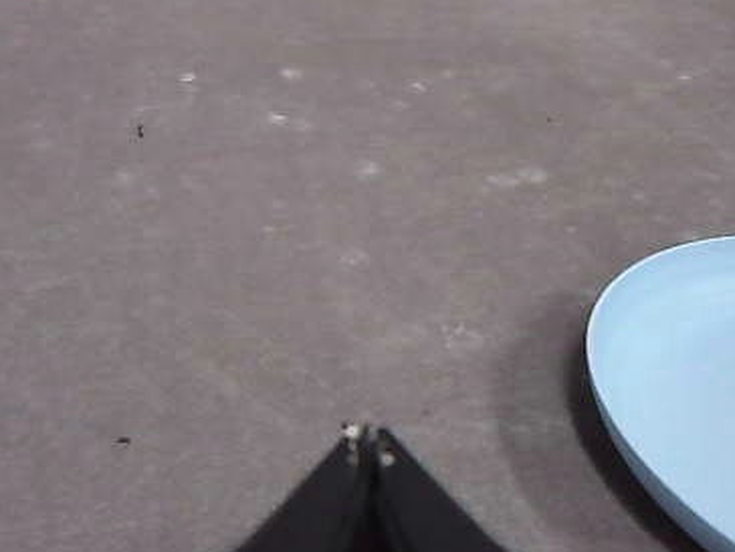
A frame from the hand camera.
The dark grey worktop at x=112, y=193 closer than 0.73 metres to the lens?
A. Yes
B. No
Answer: A
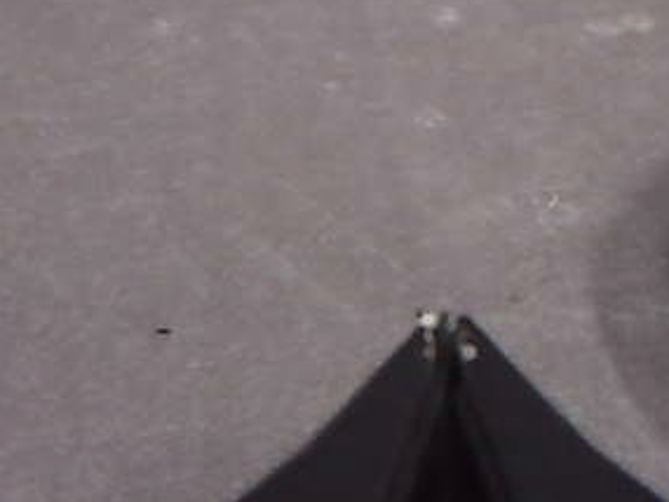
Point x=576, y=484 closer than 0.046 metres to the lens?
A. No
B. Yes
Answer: A
